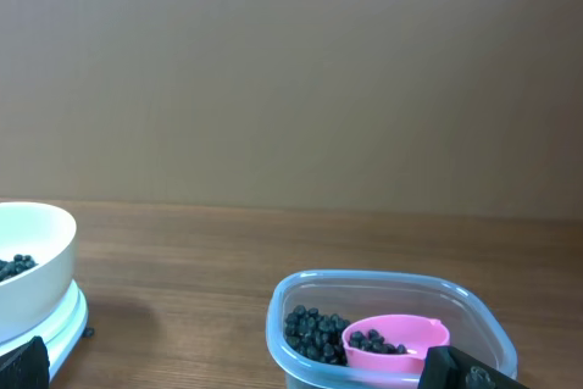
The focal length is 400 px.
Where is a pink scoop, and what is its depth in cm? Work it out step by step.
Pixel: (414, 331)
Edges: (343, 340), (437, 345)
Apparent span = sqrt((437 - 343)^2 + (345 - 340)^2) = 94 px
Actual span ≈ 7.3 cm
Distance from the camera = focal length * actual span / apparent span = 400 * 7.3 / 94 = 31.1 cm
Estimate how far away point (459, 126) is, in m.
0.551
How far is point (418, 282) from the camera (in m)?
0.321
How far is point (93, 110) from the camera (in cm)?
60.3
